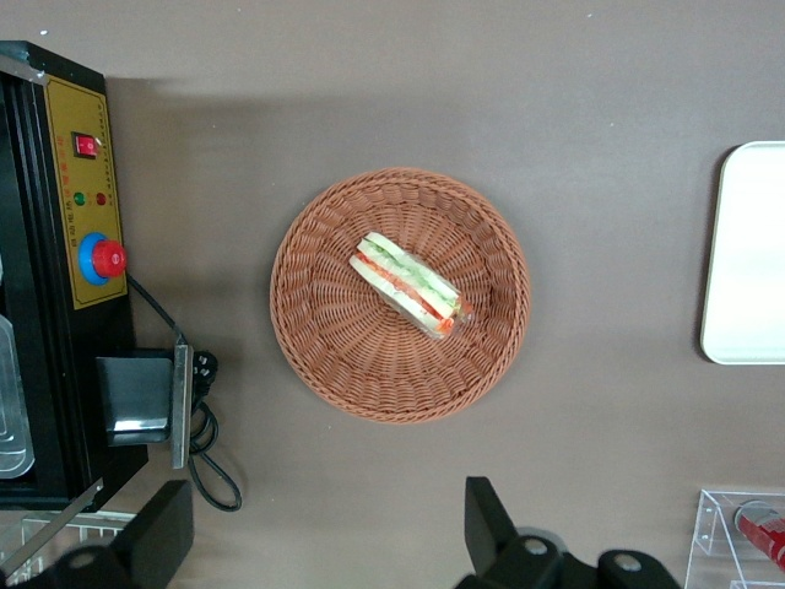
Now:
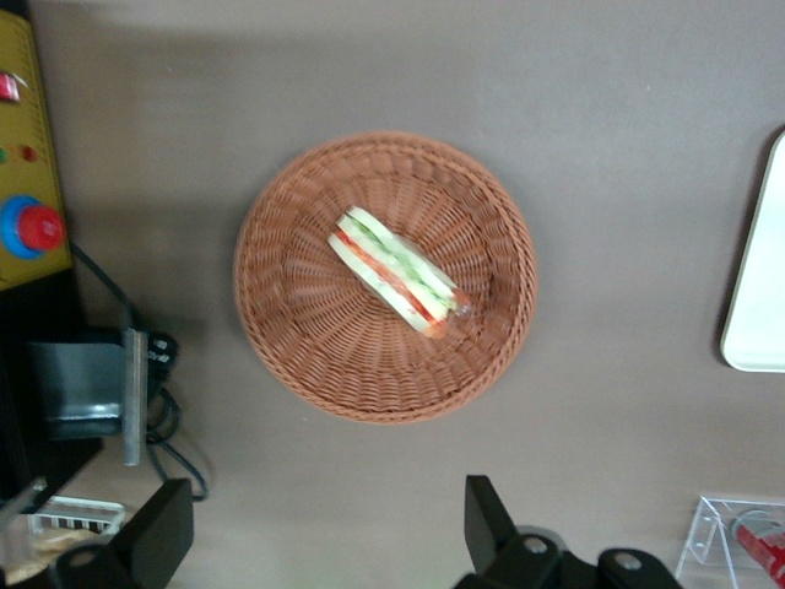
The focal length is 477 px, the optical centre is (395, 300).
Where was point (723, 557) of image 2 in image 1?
[727, 548]
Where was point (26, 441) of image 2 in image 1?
[90, 444]
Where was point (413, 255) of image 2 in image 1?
[423, 267]
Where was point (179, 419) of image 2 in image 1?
[217, 431]
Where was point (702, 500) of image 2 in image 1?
[702, 492]
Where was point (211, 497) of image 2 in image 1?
[244, 507]
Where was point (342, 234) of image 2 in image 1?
[361, 255]
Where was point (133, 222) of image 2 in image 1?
[180, 255]
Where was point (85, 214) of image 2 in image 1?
[140, 249]
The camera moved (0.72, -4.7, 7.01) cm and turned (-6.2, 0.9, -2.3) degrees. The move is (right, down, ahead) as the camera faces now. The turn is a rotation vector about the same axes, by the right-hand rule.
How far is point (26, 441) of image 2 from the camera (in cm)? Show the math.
Match in image 1: (90, 444)
Lens distortion: small
With the camera's turn undone = (90, 444) rotated by (6.2, -0.9, 2.3) degrees = (83, 378)
Disparity in y = 378 - 441 = -63 px
Pixels from centre = 378 - 300 = 78 px
Depth = (focal length · move down - pixels from centre · move ahead) / disparity = (477 · (-4.7) - 78 · 7.01) / (-63) = (-2241.9 - 546.78) / (-63) = -2788.68 / (-63) = 44.3 cm
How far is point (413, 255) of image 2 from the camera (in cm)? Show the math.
Match in image 1: (423, 267)
Lens distortion: small
With the camera's turn undone = (423, 267) rotated by (6.2, -0.9, 2.3) degrees = (418, 216)
Disparity in y = 216 - 255 = -39 px
Pixels from centre = 216 - 300 = -84 px
Depth = (focal length · move down - pixels from centre · move ahead) / disparity = (477 · (-4.7) - (-84) · 7.01) / (-39) = (-2241.9 - (-588.84)) / (-39) = -1653.06 / (-39) = 42.4 cm
